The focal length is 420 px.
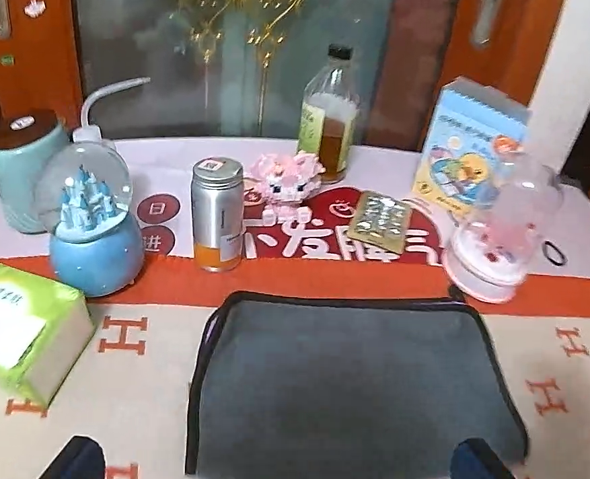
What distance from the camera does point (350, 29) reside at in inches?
24.58

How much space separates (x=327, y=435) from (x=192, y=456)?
109 millimetres

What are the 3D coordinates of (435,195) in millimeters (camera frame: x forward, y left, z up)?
(596, -209, 72)

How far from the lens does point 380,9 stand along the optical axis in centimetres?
60.4

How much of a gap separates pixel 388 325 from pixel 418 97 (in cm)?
49.9

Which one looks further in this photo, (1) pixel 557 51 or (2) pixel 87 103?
(1) pixel 557 51

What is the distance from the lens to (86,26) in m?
0.546

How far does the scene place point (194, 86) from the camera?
0.676m

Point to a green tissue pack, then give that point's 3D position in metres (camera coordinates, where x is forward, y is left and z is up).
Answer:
(14, 329), at (0.276, 0.229, -0.063)

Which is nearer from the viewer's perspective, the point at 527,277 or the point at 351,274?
the point at 351,274

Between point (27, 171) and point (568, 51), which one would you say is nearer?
point (27, 171)

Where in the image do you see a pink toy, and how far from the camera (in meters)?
(286,178), 0.480 meters

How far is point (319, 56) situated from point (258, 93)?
0.124m

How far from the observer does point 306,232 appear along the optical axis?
50.7cm

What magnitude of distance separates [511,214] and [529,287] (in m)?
0.150

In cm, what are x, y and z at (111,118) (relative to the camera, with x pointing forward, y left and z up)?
(67.4, 32.1, 23.2)

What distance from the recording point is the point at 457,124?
0.519 metres

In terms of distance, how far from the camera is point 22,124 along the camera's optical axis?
0.404 metres

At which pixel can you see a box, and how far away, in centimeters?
(471,144), 52.2 centimeters

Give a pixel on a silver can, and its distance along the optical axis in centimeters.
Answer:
(217, 215), 39.6 centimeters

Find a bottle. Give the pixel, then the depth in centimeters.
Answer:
(330, 118), 52.7 centimeters

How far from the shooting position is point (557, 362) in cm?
40.1

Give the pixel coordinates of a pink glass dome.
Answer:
(502, 245)
